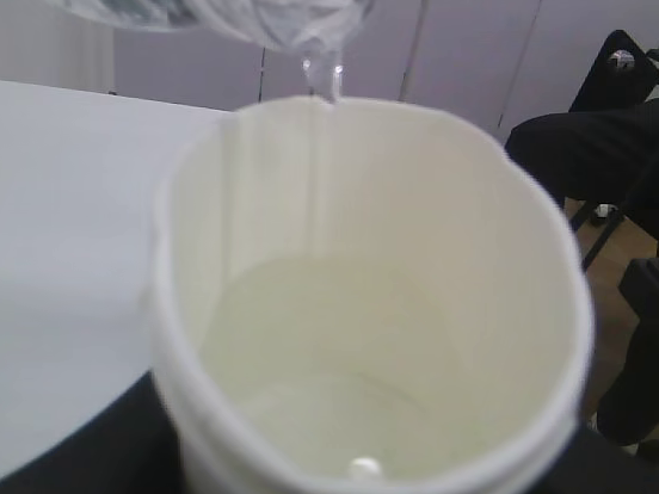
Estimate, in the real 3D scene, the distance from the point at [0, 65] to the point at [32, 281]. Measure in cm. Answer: Estimated: 80.0cm.
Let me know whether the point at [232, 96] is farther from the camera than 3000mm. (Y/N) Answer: N
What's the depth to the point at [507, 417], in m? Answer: 0.087m or so.
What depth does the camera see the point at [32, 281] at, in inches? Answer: Somewhere near 12.0in.
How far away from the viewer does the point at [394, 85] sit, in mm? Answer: It's about 1673mm away.
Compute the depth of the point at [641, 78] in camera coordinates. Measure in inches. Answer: 54.2in or so.
